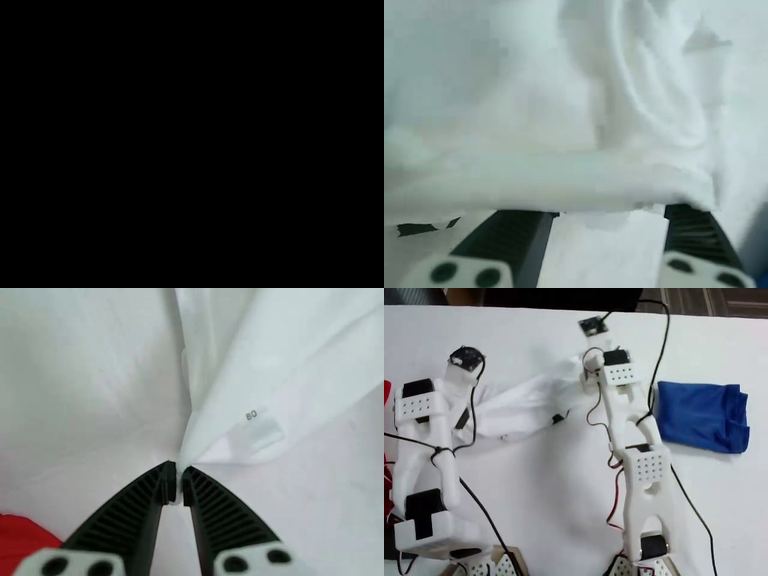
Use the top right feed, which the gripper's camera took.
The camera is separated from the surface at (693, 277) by 2.9 inches.
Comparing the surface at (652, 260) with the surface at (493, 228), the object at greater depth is the surface at (652, 260).
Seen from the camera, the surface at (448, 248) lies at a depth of 6.6 inches.
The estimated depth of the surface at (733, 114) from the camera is 6.2 inches.
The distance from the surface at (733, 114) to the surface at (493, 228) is 5.6 inches.
